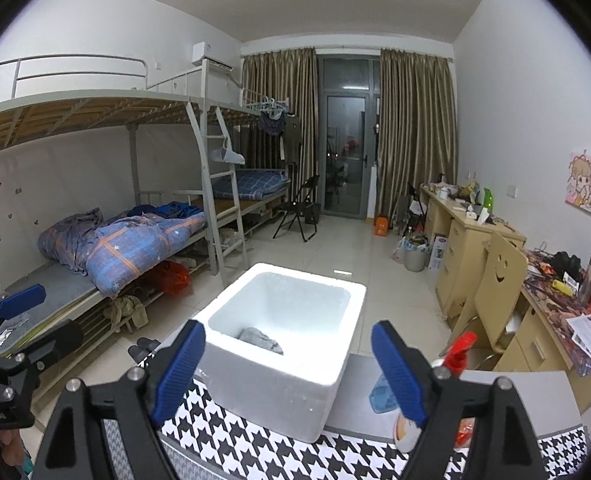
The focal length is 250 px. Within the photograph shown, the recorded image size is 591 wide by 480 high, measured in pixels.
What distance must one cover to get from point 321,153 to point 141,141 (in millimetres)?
2532

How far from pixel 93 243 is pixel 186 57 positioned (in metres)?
2.63

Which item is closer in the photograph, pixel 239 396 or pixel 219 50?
pixel 239 396

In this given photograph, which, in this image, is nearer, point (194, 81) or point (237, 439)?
point (237, 439)

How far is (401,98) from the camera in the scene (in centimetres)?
280.6

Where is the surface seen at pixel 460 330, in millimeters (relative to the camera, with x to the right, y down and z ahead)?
(977, 508, 1137)

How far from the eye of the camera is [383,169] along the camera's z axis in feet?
10.63

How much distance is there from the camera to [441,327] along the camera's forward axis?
4.832ft

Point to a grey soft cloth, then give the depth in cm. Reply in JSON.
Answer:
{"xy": [261, 340], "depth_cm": 32.2}

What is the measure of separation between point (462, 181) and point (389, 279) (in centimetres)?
185.1

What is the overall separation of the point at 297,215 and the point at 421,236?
1.48m

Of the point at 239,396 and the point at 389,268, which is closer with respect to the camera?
the point at 239,396

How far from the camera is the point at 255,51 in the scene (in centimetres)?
315.7

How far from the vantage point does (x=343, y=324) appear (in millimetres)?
255

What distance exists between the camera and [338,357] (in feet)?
0.69

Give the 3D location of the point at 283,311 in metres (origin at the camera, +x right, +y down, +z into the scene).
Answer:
(-0.019, 0.109, 0.368)

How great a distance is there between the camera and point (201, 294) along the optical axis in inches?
70.74

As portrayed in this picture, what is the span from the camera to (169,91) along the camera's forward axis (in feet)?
7.04

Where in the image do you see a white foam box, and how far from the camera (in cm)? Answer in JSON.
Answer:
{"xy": [287, 345], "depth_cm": 36.5}
